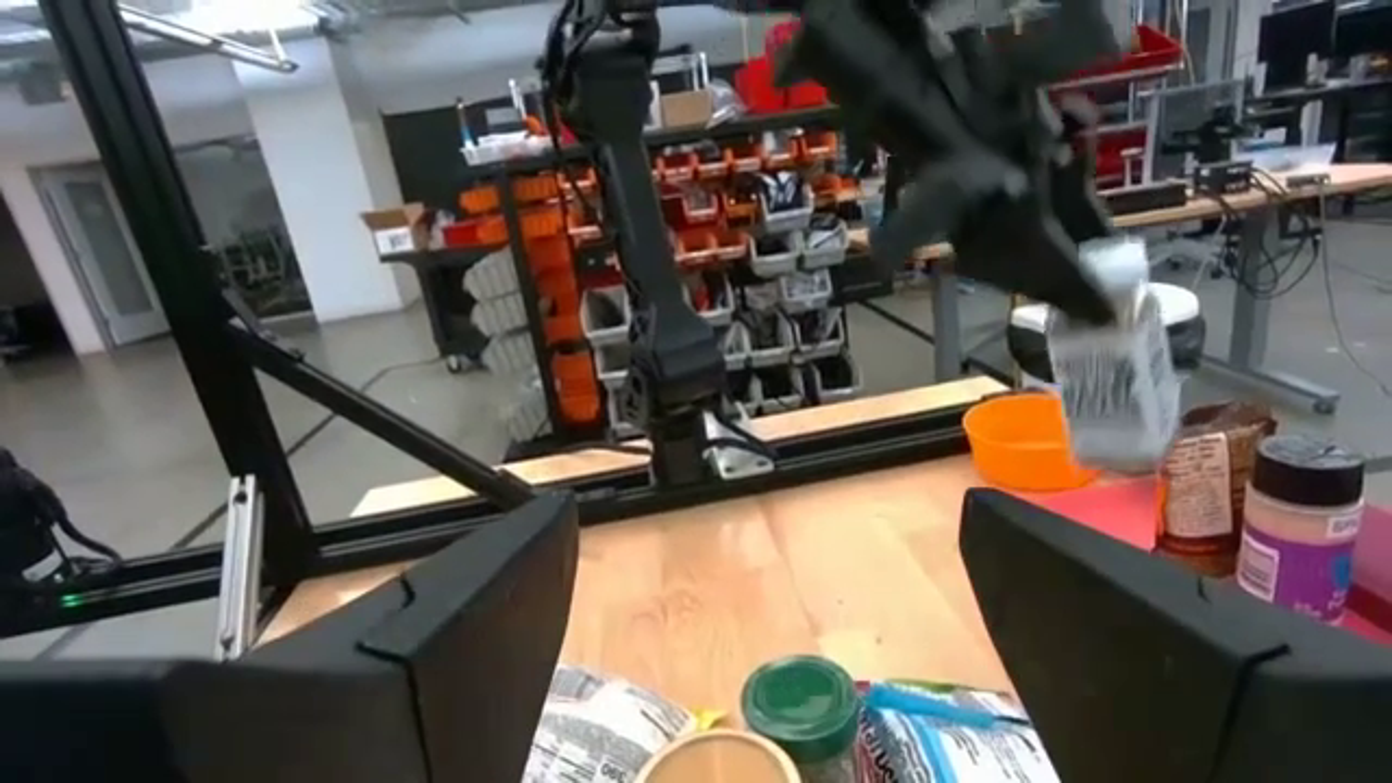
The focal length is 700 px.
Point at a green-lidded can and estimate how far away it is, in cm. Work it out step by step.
Pixel: (799, 701)
Edge pixels: (744, 718), (858, 718)
Apparent size = 858 - 744 = 114 px
Physical size ~ 4.1 cm
Distance from the camera = focal length * physical size / apparent size = 700 * 4.1 / 114 = 25.2 cm
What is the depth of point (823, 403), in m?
2.401
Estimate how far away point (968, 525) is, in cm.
10.4
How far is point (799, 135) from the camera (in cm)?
221.7
